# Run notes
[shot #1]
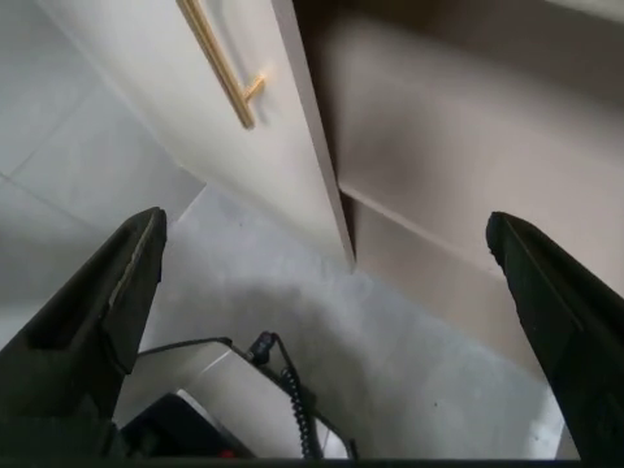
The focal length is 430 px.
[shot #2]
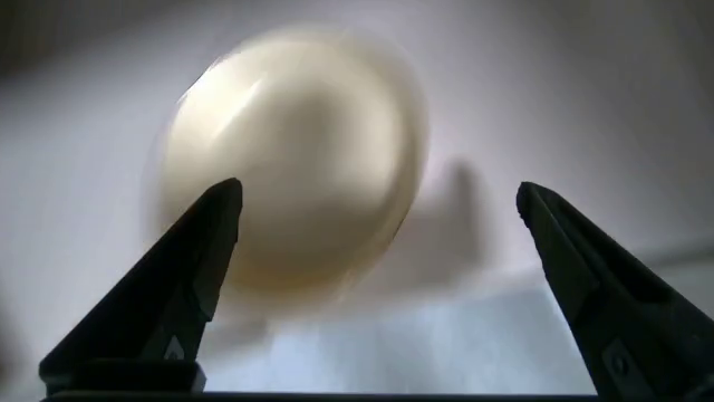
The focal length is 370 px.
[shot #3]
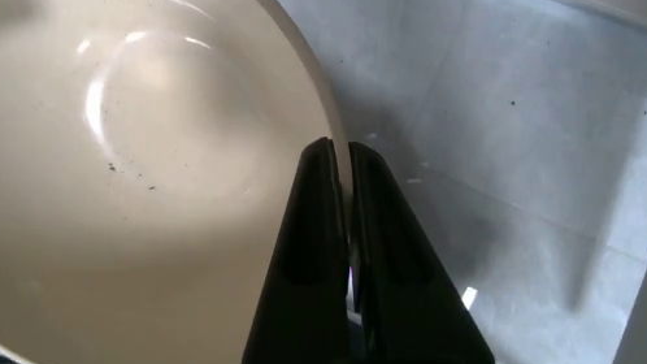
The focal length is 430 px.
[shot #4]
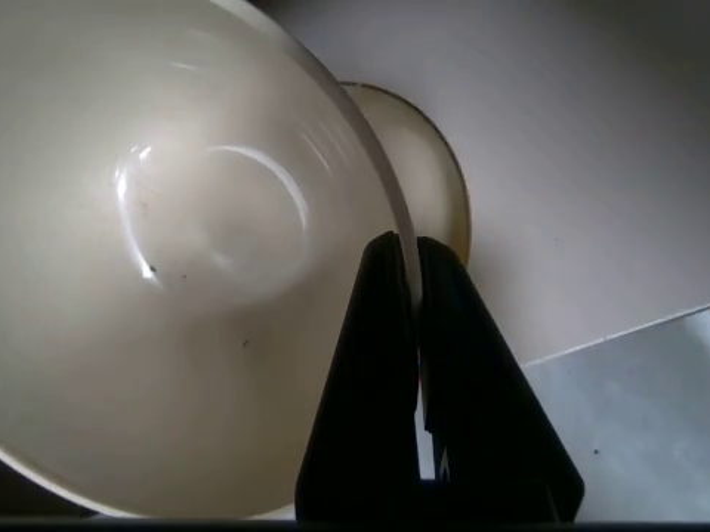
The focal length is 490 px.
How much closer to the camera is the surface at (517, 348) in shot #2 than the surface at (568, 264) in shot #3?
11.8 centimetres
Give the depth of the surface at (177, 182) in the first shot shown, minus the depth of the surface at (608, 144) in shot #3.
35.0 centimetres
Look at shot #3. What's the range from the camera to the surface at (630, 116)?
about 53.4 centimetres
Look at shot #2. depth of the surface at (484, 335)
about 51.7 centimetres
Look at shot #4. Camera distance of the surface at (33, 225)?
about 16.7 centimetres
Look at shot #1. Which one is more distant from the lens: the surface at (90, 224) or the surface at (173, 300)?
the surface at (173, 300)
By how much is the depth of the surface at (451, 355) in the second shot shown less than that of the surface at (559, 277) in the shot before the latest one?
10.2 centimetres
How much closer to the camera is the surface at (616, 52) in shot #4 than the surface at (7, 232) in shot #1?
45.1 centimetres
